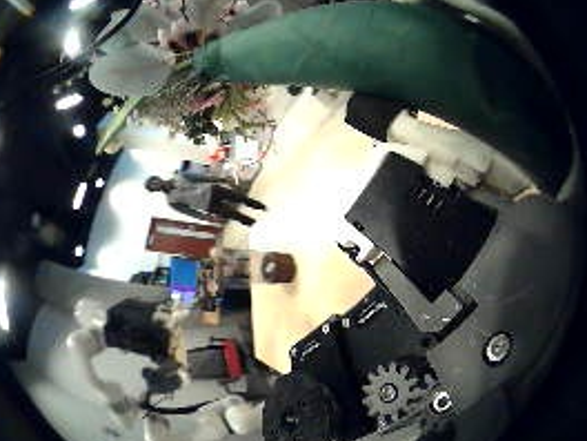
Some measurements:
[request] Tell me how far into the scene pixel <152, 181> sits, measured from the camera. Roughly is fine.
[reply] Around 141 centimeters.
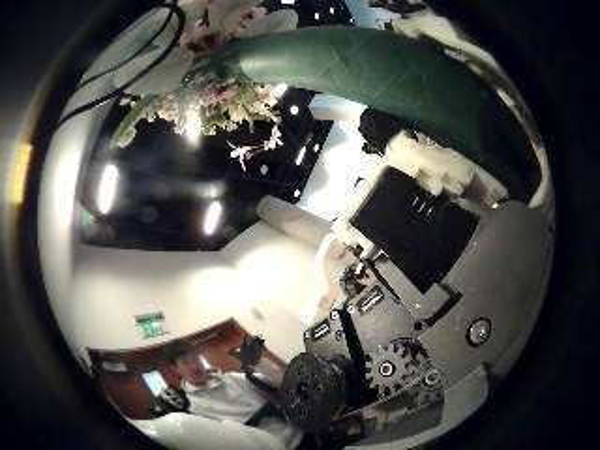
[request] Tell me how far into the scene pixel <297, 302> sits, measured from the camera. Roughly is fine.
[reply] Around 198 centimeters.
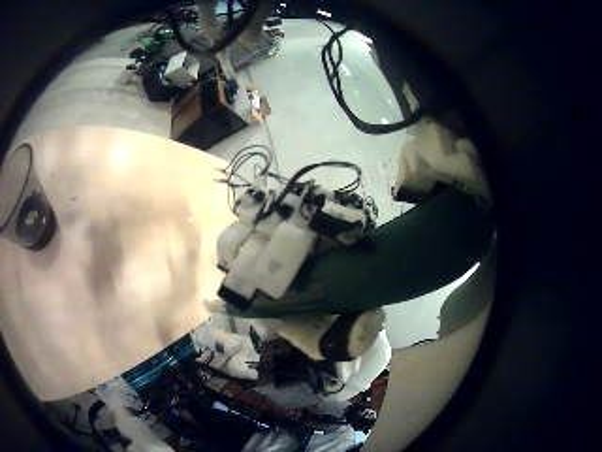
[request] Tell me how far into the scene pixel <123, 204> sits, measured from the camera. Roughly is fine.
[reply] Around 31 centimeters.
